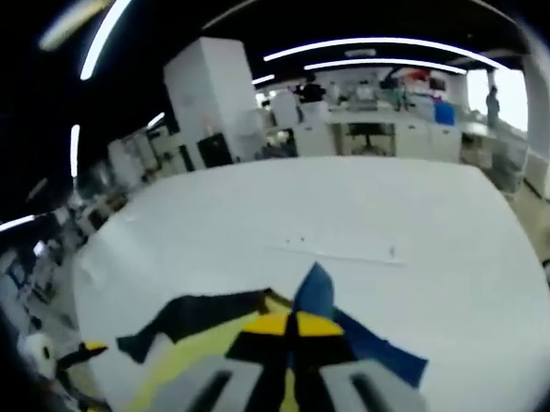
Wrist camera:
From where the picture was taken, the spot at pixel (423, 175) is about fifty-six centimetres away.
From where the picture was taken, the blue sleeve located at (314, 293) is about fourteen centimetres away.
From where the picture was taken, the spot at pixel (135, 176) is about four hundred sixty-one centimetres away.
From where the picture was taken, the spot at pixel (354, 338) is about twenty-two centimetres away.
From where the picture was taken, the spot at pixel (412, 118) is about one hundred seventy-five centimetres away.
